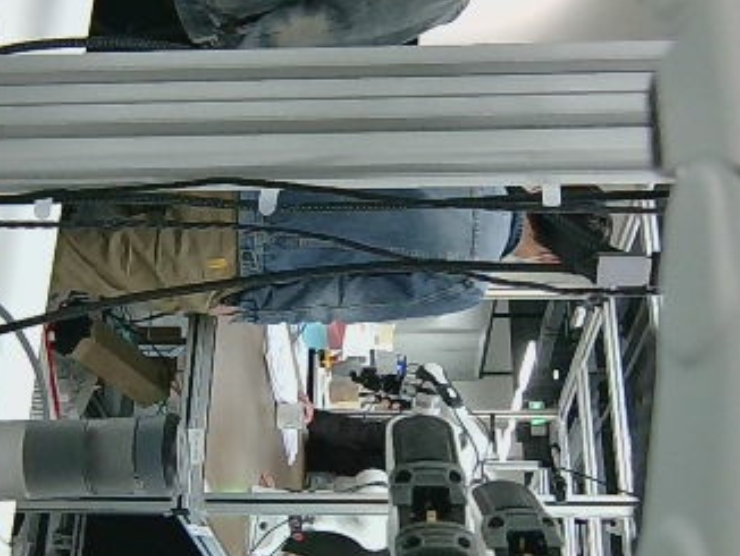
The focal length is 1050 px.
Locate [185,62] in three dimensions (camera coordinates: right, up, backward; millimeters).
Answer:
(-85, 99, -492)

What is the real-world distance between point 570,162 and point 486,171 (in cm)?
3.7

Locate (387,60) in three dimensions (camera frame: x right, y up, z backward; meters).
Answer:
(0.007, 0.098, -0.488)

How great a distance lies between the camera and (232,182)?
48.0 cm

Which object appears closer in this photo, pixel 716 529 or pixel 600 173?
pixel 716 529

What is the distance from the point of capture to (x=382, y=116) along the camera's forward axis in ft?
1.559

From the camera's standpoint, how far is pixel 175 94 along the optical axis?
0.482 m

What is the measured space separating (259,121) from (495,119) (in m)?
0.105

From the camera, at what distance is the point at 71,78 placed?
0.491 metres

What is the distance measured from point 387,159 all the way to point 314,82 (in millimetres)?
49

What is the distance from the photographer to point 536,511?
23.3cm

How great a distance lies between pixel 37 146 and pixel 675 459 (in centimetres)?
44.2

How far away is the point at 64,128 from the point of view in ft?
1.568

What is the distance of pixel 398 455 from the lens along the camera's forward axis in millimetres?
236

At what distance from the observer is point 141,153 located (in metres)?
0.473

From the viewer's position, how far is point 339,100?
18.91 inches

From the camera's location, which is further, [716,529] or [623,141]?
[623,141]

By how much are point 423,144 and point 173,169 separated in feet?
0.367

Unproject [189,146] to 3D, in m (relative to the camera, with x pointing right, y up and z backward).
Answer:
(-0.080, 0.058, -0.473)
